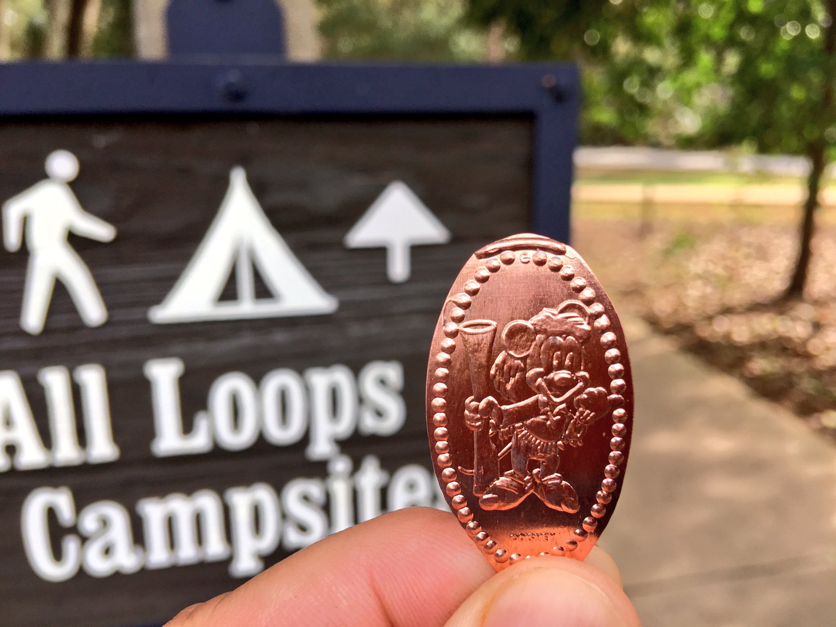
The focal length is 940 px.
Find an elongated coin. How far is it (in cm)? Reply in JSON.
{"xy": [529, 401], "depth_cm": 9.6}
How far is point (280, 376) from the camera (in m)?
0.129
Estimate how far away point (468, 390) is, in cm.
9.7
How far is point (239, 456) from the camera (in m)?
0.129
